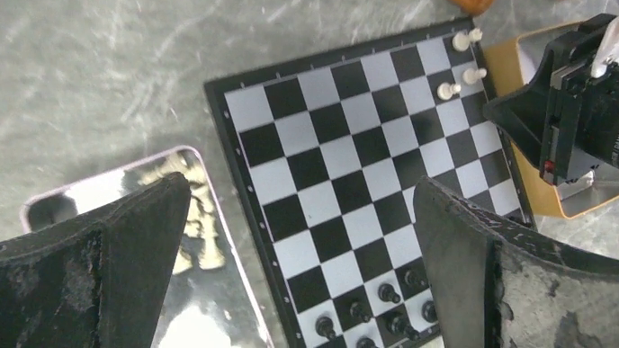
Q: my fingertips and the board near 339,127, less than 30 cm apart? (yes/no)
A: Yes.
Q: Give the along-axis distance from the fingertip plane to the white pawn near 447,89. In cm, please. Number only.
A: 19.4
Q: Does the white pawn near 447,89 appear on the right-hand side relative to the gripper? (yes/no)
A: Yes.
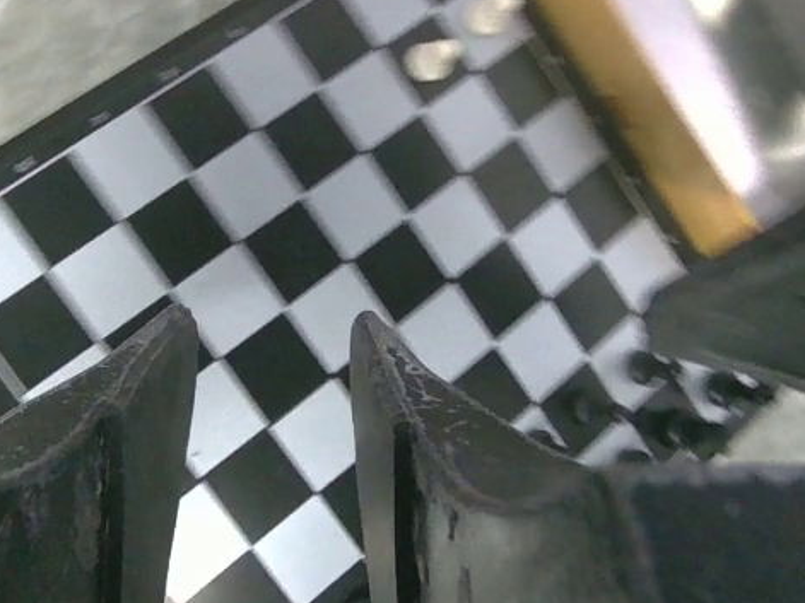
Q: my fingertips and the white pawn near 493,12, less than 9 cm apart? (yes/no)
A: No.
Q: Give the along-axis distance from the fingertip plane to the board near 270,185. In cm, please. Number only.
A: 11.6
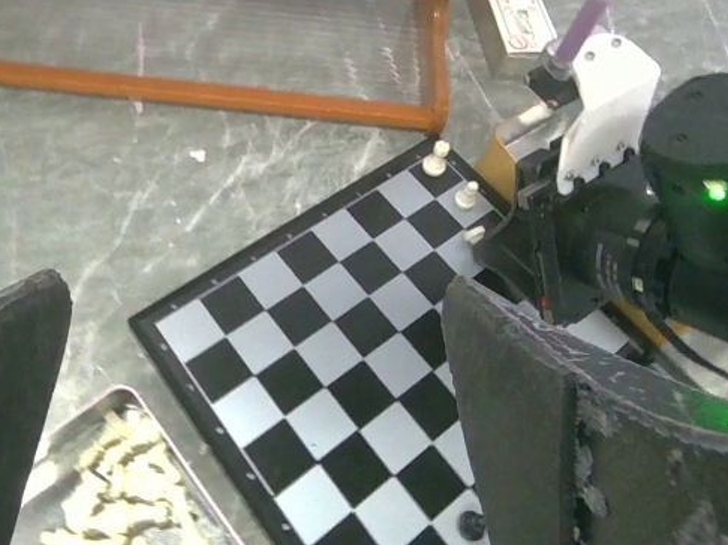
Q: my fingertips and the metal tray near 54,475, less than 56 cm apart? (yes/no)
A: Yes.
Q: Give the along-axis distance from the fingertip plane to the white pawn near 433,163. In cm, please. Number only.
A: 25.8
